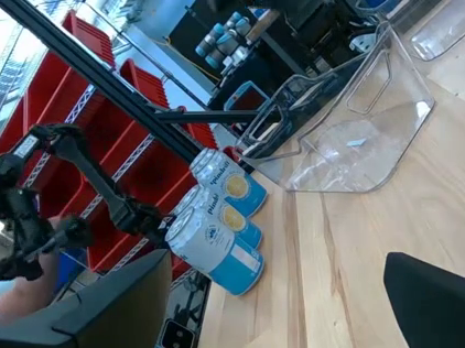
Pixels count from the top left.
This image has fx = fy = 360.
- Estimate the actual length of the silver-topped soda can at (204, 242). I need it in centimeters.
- It measures roughly 12.6 centimeters.
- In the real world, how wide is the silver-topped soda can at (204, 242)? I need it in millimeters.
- Maybe 63 millimeters.
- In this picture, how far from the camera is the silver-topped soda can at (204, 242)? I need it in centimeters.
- Approximately 42.7 centimeters.
